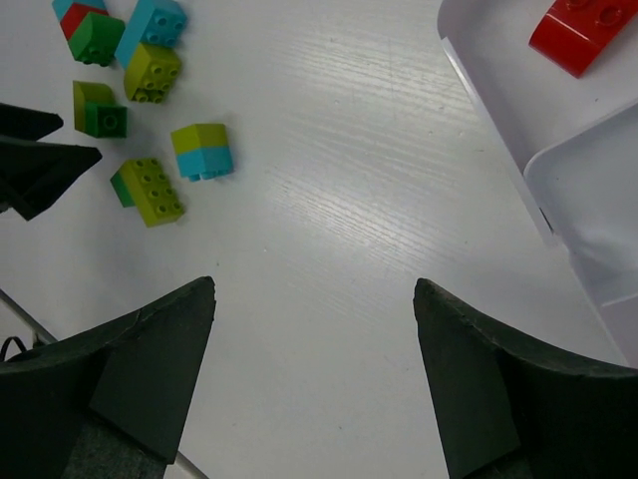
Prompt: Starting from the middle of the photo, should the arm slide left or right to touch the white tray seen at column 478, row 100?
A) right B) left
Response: A

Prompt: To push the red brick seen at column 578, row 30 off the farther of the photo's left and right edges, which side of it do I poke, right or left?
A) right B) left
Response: A

